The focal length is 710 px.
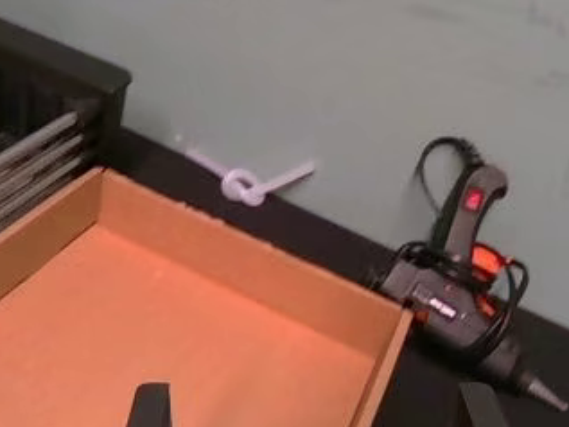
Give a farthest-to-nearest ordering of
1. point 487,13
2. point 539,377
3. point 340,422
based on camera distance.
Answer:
point 539,377, point 487,13, point 340,422

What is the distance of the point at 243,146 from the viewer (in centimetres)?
50.6

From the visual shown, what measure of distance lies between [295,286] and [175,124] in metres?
0.186

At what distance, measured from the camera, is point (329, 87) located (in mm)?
453

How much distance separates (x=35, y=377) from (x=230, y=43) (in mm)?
248

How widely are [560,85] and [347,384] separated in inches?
8.01

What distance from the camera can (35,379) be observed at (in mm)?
336

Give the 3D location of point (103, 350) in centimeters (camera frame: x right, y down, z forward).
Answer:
(-9.1, 6.9, 35.9)

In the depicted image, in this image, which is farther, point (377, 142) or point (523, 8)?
point (377, 142)

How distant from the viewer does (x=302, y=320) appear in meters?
0.407

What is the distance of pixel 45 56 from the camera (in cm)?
41.4

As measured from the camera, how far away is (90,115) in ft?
1.301

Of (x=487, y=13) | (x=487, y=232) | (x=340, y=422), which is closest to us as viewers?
(x=340, y=422)

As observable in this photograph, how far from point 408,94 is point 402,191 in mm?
67

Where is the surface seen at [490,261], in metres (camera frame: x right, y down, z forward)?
(0.120, 0.027, 0.410)

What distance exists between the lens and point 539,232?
0.438 metres

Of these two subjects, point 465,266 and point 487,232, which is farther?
point 487,232

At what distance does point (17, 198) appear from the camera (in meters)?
0.369

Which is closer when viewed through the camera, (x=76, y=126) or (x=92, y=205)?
(x=76, y=126)

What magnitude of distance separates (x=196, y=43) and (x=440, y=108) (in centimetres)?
17.3

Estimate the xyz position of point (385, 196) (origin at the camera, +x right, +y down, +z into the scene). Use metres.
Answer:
(0.067, -0.012, 0.473)

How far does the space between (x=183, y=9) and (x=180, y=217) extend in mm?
155

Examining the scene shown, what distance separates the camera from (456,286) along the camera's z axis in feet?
1.313
